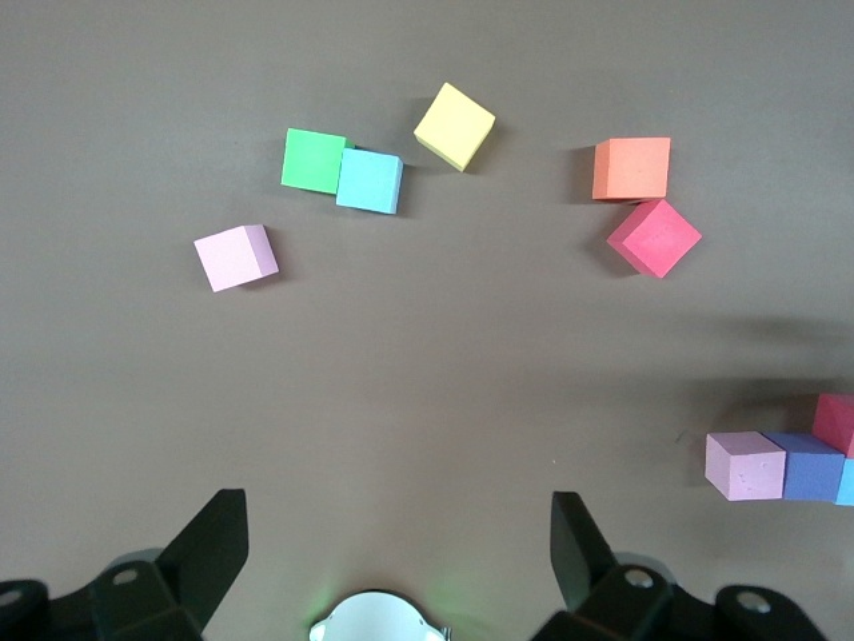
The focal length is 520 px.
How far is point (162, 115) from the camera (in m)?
0.601
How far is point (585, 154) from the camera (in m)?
0.591
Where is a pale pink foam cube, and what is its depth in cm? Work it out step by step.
Location: (235, 254)
Opposite edges: (205, 266), (268, 245)
Apparent span = sqrt((268 - 205)^2 + (266 - 245)^2) = 66 px
True span: about 7.4 cm
Depth = focal length * true span / apparent span = 520 * 7.4 / 66 = 58.3 cm
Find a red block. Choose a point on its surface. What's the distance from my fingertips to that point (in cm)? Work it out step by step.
Where the fingertips would meet: pixel (398, 521), depth: about 16.4 cm
Red block: pixel (654, 237), depth: about 54.9 cm
Ahead = object depth - fingertip depth = 54.9 - 16.4 = 38.5 cm
Right of the fingertips: about 24.8 cm
Down from the fingertips: about -15.7 cm
Straight-line distance = sqrt(ahead^2 + right^2 + down^2) = sqrt(38.5^2 + 24.8^2 + (-15.7)^2) = 48.4 cm
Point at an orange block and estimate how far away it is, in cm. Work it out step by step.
Location: (630, 170)
Opposite edges: (594, 168), (667, 168)
Apparent span = 667 - 594 = 73 px
True span: about 7.4 cm
Depth = focal length * true span / apparent span = 520 * 7.4 / 73 = 52.7 cm
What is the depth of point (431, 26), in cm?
57.0
